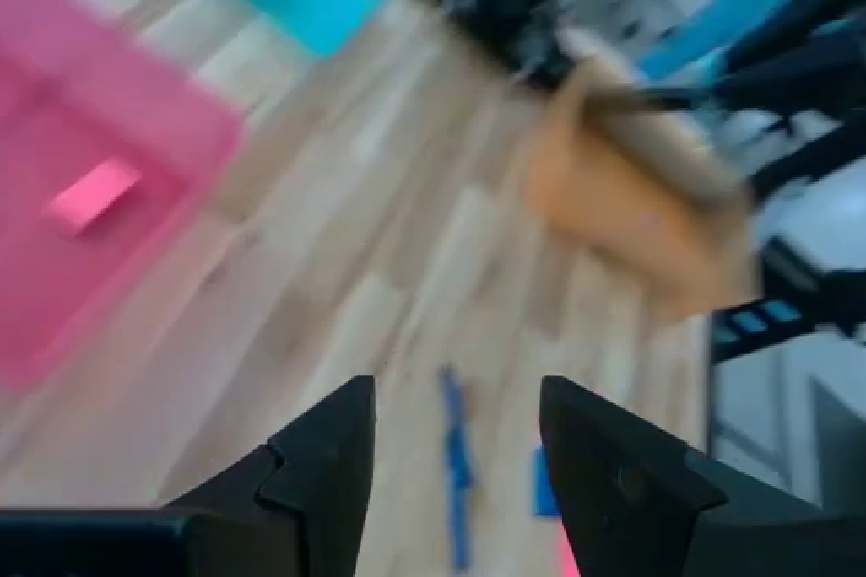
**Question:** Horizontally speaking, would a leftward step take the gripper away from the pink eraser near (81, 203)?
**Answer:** No

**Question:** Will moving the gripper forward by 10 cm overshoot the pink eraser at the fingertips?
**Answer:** No

